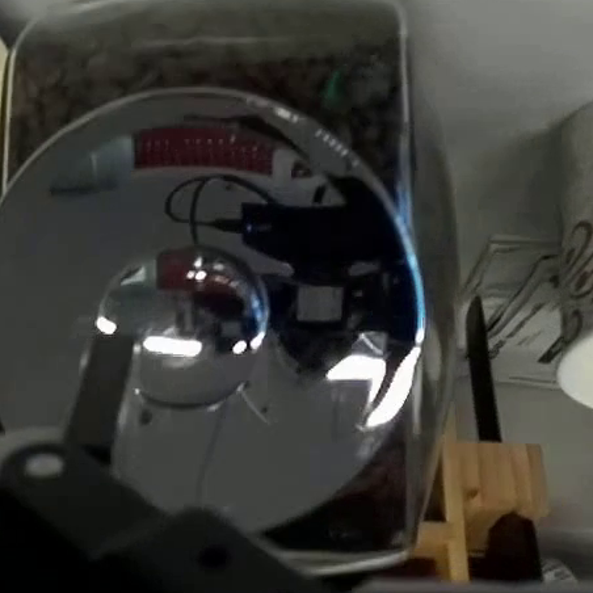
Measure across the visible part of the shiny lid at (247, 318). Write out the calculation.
Real size ≈ 13.0 cm
Opposite edges: (5, 195), (410, 402)
Apparent size = √((410 - 5)² + (402 - 195)²) = 455 px
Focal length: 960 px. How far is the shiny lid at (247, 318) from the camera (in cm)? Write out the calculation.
Distance from the camera = focal length × real size / apparent size = 960 × 13.0 / 455 = 27.4 cm
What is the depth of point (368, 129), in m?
0.286
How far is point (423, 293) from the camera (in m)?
0.262
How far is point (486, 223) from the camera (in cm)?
47.8
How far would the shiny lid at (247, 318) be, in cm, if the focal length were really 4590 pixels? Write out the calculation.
Distance from the camera = focal length × real size / apparent size = 4590 × 13.0 / 455 = 131.1 cm
